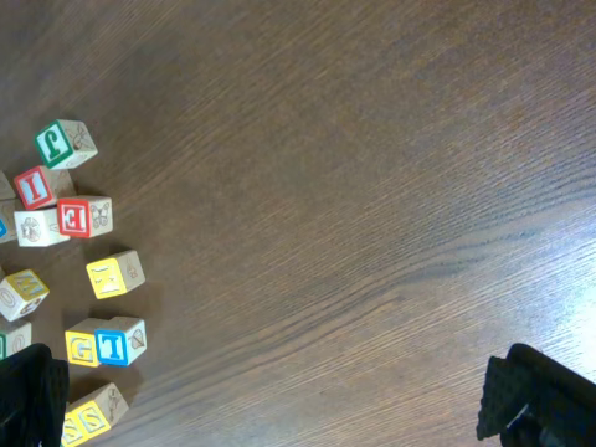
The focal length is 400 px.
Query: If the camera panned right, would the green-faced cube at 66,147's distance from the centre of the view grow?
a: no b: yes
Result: b: yes
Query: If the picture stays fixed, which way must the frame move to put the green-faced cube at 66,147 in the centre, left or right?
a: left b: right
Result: a: left
